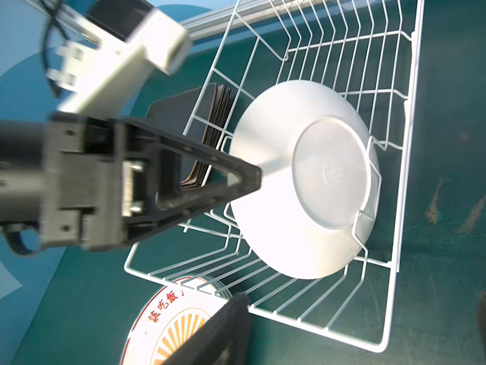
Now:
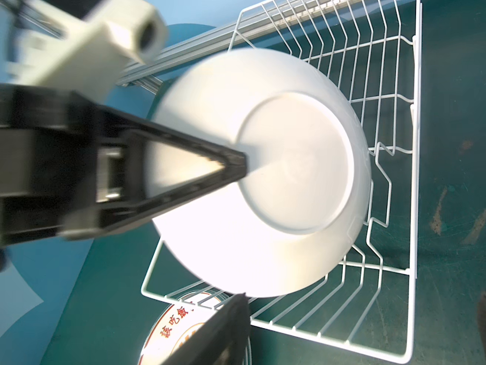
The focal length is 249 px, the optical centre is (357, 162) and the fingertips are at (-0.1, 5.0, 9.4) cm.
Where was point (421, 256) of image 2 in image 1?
[415, 245]
